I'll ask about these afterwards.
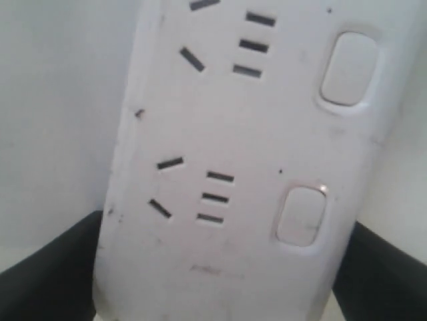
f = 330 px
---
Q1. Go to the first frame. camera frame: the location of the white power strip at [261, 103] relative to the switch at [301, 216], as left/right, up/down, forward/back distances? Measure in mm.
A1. left 11, then up 27, then back 6

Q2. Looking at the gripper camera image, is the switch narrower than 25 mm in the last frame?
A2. yes

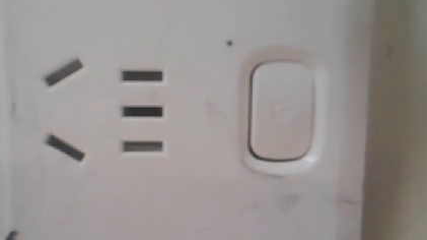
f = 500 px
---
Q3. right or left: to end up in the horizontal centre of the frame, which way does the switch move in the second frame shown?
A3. left

